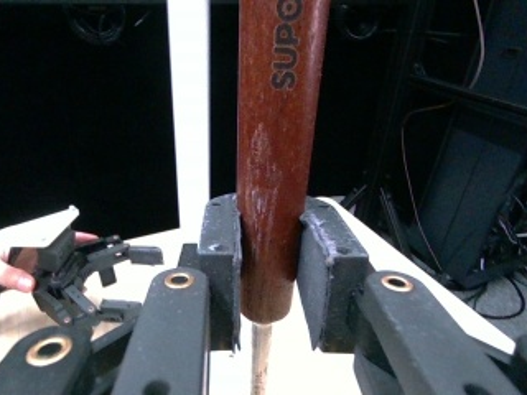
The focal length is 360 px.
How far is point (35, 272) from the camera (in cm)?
36.3
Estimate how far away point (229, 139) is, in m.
1.065
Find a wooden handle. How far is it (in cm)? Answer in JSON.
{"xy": [282, 23], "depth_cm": 6.9}
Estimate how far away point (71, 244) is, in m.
0.380
